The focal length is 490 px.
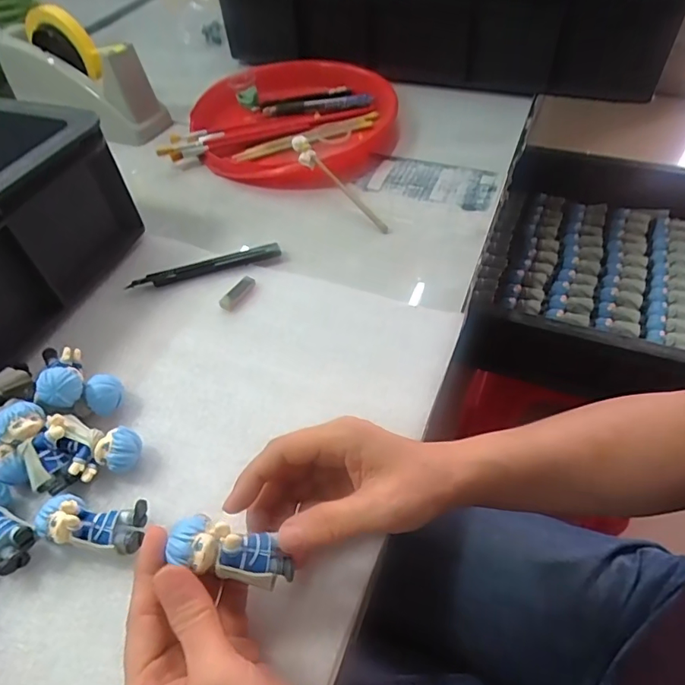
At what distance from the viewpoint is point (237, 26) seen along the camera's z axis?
0.926 metres

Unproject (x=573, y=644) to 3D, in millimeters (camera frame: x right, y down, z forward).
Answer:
(186, 243, 397)

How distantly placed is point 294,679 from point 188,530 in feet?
0.309

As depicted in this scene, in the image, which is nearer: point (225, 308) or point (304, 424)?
point (304, 424)

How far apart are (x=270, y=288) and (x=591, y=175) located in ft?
2.231

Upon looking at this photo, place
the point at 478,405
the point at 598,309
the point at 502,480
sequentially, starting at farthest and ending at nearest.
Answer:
the point at 478,405
the point at 598,309
the point at 502,480

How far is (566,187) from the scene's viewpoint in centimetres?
86.4

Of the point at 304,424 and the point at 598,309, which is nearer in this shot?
the point at 304,424

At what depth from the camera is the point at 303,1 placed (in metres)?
0.720

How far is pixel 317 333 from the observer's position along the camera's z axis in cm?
40.4

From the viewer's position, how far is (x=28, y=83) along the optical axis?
0.654 meters

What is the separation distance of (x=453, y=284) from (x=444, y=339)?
84 millimetres

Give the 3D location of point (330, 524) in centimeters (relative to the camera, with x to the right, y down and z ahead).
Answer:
(-0.6, 8.9, 24.1)

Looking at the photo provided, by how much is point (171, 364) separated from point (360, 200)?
24.9 cm

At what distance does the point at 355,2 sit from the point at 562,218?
1.555 ft

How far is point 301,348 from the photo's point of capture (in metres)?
0.394

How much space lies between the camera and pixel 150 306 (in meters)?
0.425

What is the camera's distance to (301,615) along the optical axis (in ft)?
0.881

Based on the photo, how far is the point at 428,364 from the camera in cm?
36.9

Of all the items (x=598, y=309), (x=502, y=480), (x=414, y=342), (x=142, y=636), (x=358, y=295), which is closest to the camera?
(x=142, y=636)

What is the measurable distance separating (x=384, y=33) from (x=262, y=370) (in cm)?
49.0

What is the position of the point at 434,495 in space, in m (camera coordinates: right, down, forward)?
(0.048, 0.080, 0.258)

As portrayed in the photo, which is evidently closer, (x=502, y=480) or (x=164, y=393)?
(x=502, y=480)
